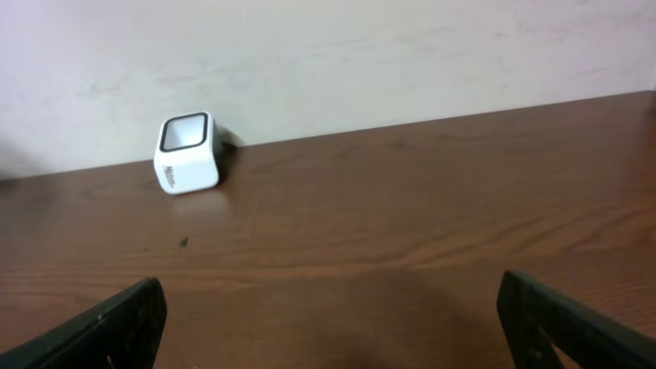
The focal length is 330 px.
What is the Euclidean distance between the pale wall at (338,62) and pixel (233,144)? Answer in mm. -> About 247 mm.
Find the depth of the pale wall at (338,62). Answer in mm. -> Depth: 553 mm.
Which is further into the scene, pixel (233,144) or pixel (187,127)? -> pixel (233,144)
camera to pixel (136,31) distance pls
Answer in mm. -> The depth is 530 mm.
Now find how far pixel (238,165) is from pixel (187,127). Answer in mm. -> It's about 100 mm.
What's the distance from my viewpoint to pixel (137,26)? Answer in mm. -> It's roughly 525 mm from the lens.
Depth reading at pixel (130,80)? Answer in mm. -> Roughly 570 mm.
